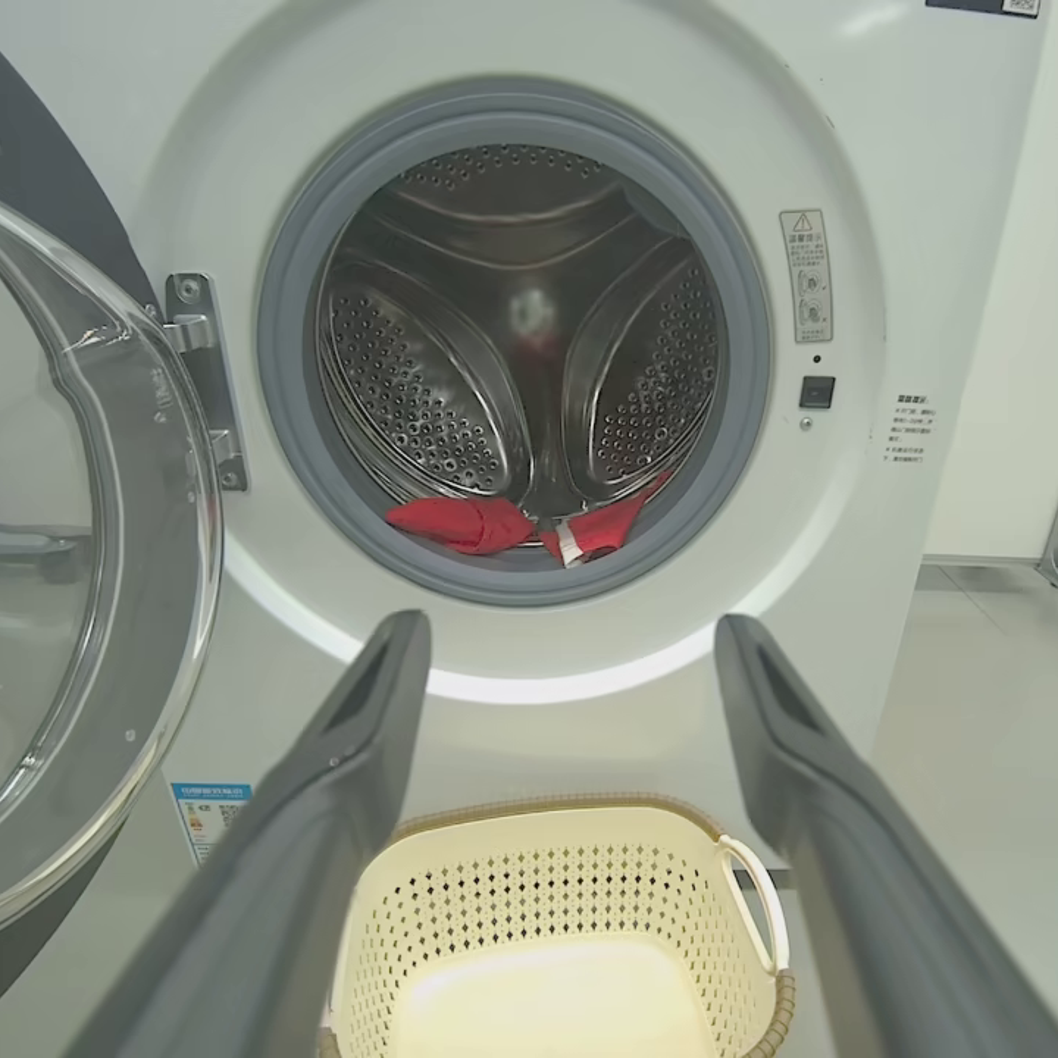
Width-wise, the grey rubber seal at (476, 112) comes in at 33.4 centimetres.
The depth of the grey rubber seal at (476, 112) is 40.9 centimetres.
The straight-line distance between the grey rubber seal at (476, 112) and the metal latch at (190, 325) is 21.3 centimetres.
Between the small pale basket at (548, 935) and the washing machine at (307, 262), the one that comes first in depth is the washing machine.
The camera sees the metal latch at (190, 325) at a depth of 43.1 centimetres.
